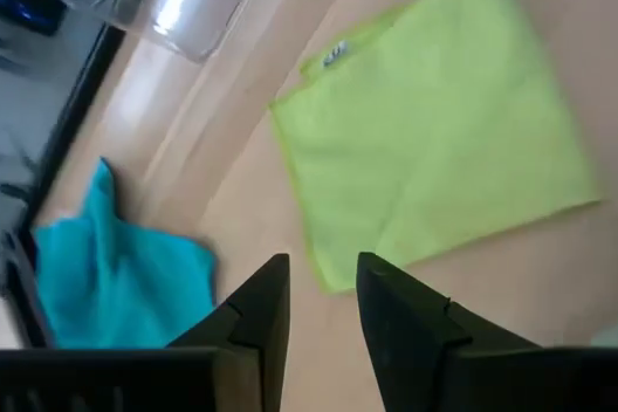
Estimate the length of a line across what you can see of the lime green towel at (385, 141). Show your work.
Real size ≈ 16.5 cm
Edges: (292, 175), (554, 81)
Size in the image = sqrt((554 - 292)^2 + (175 - 81)^2) = 278 px
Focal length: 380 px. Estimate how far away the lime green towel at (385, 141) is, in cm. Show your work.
Depth = focal length * real size / size in the image = 380 * 16.5 / 278 = 22.6 cm
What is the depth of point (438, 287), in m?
0.217
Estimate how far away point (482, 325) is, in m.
0.064
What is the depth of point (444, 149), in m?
0.223
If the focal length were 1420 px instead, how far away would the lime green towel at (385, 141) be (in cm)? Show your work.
Depth = focal length * real size / size in the image = 1420 * 16.5 / 278 = 84.3 cm
